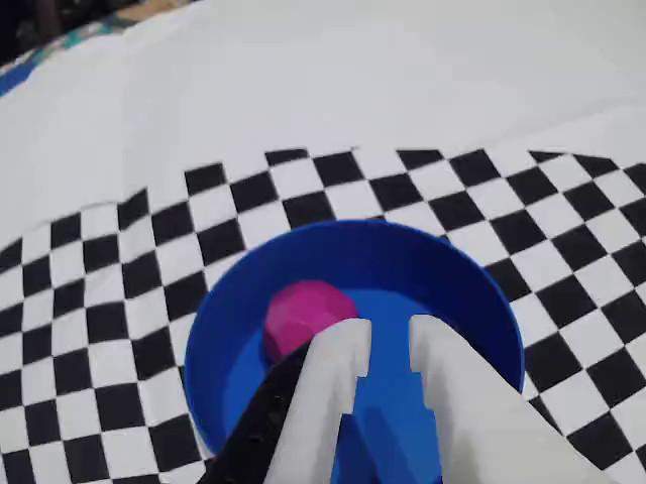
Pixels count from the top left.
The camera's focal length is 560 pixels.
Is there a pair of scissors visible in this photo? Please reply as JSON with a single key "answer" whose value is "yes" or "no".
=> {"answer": "no"}
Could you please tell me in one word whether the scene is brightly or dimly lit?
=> Brightly
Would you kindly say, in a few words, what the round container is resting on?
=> A black-and-white checkered surface
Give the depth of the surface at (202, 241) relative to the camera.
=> about 0.232 m
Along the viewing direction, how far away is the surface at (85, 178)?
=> about 0.267 m
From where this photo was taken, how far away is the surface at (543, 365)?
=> about 0.188 m
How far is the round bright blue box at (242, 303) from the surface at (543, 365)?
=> about 0.110 m
